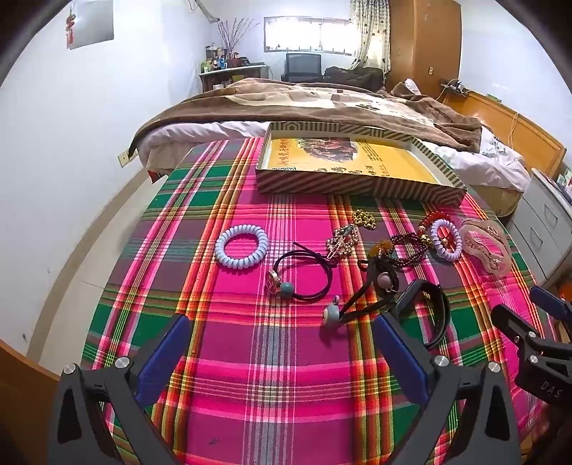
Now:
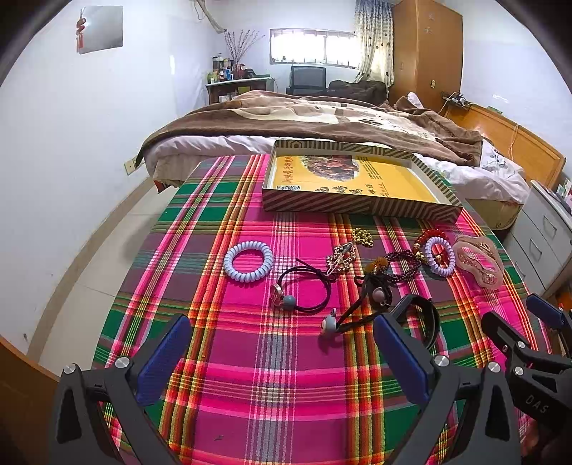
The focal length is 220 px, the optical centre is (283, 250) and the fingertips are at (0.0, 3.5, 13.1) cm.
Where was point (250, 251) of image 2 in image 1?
[244, 236]
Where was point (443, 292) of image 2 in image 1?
[451, 278]
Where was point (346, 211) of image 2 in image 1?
[346, 193]
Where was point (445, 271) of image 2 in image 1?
[452, 256]
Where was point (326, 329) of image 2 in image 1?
[328, 319]
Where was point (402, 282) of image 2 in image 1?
[409, 266]
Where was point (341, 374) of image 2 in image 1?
[345, 369]
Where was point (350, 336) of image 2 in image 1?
[355, 326]
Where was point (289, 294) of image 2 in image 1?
[286, 281]
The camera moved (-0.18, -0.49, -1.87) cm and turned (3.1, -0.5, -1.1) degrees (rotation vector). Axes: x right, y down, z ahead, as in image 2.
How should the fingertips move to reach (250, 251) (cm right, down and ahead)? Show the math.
Same point in image 1: (244, 236)
Lens distortion: small
With the camera's turn undone = (244, 236) rotated by (-3.1, 0.5, 1.1) degrees = (246, 247)
Parallax in x = 246 - 250 = -4 px, too small to triangulate
Depth ≈ 24.8 cm
Right of the camera = (x - centre x) * depth / focal length = (250 - 283) * 24.8 / 220 = -3.7 cm
Down from the camera = (y - centre y) * depth / focal length = (251 - 250) * 24.8 / 220 = 0.1 cm
From the fingertips = (right, down, depth) - fingertips = (-3.7, 0.1, 24.8) - (0.0, 3.5, 13.1) = (-3.7, -3.4, 11.7) cm
Between the fingers? no
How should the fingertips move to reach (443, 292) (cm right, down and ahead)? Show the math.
Same point in image 1: (451, 278)
Lens distortion: too large to triangulate
Depth ≈ 19.9 cm
Right of the camera ≈ 18.2 cm
Down from the camera ≈ 4.8 cm
From the fingertips = (right, down, depth) - fingertips = (18.2, 4.8, 19.9) - (0.0, 3.5, 13.1) = (18.2, 1.3, 6.8) cm
Between the fingers? no
